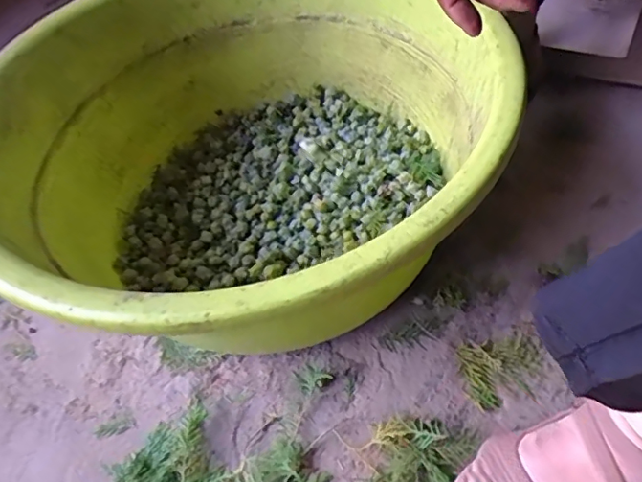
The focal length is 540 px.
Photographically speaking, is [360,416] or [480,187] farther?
[360,416]

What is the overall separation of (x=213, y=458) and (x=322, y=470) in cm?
9.2

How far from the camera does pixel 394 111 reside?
1.996 ft

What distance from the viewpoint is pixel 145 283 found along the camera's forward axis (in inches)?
21.28

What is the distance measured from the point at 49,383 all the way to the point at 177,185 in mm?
234

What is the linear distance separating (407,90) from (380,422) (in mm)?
349

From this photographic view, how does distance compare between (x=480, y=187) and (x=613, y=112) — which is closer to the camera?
(x=480, y=187)

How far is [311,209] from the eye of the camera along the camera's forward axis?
0.535 meters

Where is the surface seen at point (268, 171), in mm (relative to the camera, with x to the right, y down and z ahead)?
(-55, -76, 588)

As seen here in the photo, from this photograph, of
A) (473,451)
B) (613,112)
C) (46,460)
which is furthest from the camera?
(613,112)

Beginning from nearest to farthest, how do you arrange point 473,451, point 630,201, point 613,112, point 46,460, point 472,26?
point 472,26, point 473,451, point 46,460, point 630,201, point 613,112

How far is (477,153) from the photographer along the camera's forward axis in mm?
348

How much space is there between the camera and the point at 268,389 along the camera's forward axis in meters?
0.480

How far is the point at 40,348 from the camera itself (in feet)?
1.784

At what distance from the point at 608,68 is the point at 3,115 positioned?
2.107 feet

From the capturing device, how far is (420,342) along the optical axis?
0.479 m

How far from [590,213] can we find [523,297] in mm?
126

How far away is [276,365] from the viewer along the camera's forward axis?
0.491 m

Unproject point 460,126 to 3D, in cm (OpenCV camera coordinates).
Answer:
(13.3, -10.8, 49.3)

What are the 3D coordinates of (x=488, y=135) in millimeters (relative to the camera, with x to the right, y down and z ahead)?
(115, -72, 354)

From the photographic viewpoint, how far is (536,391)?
1.427ft

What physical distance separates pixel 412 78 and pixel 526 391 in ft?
1.103

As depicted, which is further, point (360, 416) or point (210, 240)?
point (210, 240)
